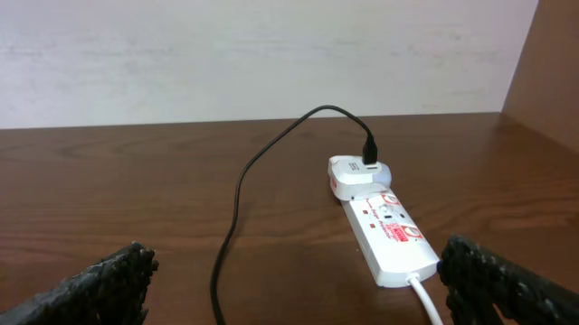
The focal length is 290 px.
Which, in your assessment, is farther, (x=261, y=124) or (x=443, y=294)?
(x=261, y=124)

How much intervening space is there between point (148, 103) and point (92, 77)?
105mm

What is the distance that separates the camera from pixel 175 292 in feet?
0.895

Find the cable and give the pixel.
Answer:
(237, 189)

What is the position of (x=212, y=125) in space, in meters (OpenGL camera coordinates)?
(-0.153, 0.074, -0.603)

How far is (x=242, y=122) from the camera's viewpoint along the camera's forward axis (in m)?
0.614

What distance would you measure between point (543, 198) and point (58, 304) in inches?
20.72

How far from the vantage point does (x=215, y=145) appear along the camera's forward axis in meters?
0.525

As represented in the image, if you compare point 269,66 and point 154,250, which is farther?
point 269,66

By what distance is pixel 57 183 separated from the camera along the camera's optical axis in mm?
423

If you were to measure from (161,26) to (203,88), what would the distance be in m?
0.127

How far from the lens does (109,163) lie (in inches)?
18.51

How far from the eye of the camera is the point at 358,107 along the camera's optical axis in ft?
2.090

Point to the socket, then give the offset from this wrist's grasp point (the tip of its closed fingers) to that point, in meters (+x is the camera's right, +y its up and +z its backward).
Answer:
(389,232), offset (0.106, -0.039, -0.208)

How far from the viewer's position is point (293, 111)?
2.050 feet

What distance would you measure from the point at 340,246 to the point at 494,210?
0.217 m

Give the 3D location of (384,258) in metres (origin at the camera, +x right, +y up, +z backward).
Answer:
(0.092, -0.092, -0.276)

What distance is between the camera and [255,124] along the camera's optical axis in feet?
1.999

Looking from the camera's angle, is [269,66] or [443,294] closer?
[443,294]
